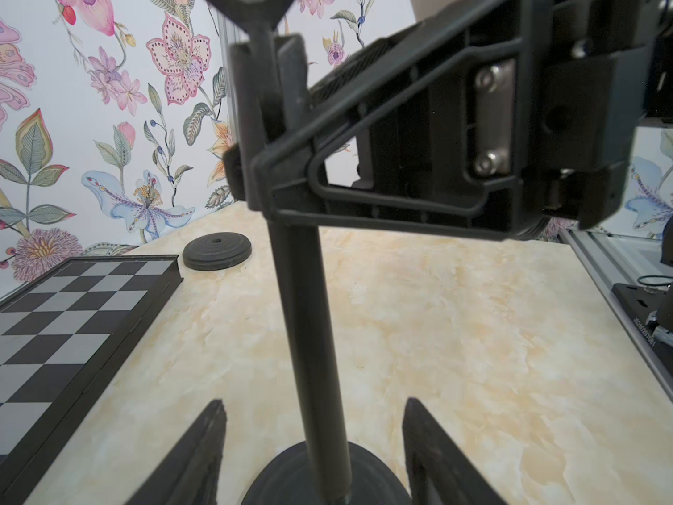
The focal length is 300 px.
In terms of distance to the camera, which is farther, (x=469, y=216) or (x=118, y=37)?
(x=118, y=37)

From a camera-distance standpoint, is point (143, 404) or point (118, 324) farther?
point (118, 324)

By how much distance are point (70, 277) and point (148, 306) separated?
11.9 centimetres

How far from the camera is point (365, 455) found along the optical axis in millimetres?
209

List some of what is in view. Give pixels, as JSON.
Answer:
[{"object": "stand pole", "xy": [299, 310]}]

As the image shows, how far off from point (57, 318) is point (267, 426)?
0.24 metres

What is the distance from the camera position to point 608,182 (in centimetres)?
8.4

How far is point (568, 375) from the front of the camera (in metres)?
0.30

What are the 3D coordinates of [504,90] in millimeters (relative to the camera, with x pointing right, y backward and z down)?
(42, -78, -38)

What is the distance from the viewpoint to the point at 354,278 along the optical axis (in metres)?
0.44

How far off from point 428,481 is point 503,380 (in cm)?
25.5

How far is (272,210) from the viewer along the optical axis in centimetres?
6.8

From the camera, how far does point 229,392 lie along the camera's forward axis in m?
0.27

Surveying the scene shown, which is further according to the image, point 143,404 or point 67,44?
point 67,44

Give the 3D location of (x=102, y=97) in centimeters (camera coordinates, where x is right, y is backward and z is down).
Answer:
(-38.5, -46.3, -23.9)

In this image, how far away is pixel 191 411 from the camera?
0.823 feet

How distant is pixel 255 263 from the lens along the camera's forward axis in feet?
1.56

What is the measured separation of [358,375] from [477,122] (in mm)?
252
